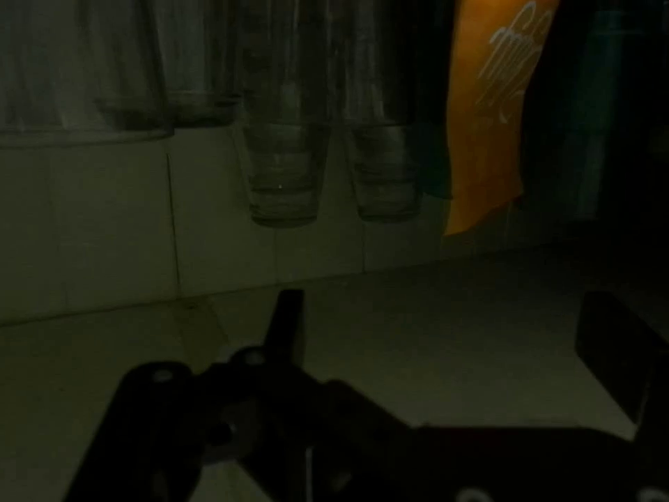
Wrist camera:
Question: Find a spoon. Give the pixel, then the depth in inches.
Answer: I can't tell, because I don't see any spoon.

Question: Locate a packet and estimate the distance from the camera (inches).
Answer: [500, 104], 11.6 inches

Question: Checking: how far is the point at [204, 307] from my camera right now? Use inches.
Answer: It's about 15.8 inches away.

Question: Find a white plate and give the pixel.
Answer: I don't see the white plate anywhere in the frame.

Question: Can you see whether the point at [25, 29] or the point at [359, 249] is farther from the camera?
Answer: The point at [359, 249] is the farther one.

